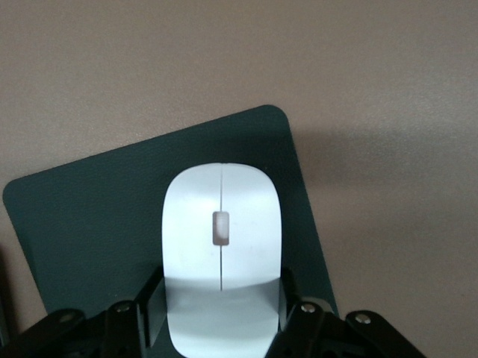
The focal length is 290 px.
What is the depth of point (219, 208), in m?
0.141
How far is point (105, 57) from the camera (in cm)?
15.2
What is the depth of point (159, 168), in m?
0.158
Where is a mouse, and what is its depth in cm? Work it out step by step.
Pixel: (221, 225)
Edges: (163, 260), (280, 260)
Apparent size = 280 - 163 = 117 px
Actual size ~ 5.9 cm
Depth = focal length * actual size / apparent size = 290 * 5.9 / 117 = 14.6 cm
